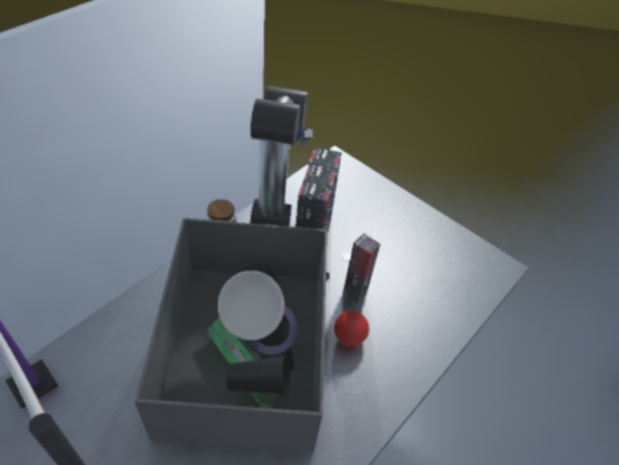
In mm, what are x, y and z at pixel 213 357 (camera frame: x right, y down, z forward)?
(-196, 255, 1096)

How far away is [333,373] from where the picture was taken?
1097 mm

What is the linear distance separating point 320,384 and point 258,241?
0.368 metres

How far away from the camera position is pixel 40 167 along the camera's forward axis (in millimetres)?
1214

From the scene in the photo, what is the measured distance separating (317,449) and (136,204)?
0.872 meters

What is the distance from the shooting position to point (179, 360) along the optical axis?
1.087 m

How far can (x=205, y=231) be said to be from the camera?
1.139 metres

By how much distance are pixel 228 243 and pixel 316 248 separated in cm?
18.9

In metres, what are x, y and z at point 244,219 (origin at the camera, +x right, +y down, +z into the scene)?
(-0.164, -0.033, 1.358)

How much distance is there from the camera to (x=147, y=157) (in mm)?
1454

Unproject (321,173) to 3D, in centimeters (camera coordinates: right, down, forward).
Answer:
(2.5, -12.4, 115.7)

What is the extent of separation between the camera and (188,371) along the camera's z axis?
1.073 meters

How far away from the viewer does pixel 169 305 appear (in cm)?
103.4

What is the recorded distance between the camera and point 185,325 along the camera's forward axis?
1.140 metres

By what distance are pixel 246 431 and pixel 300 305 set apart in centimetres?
33.7

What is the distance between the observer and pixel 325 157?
1.192 metres
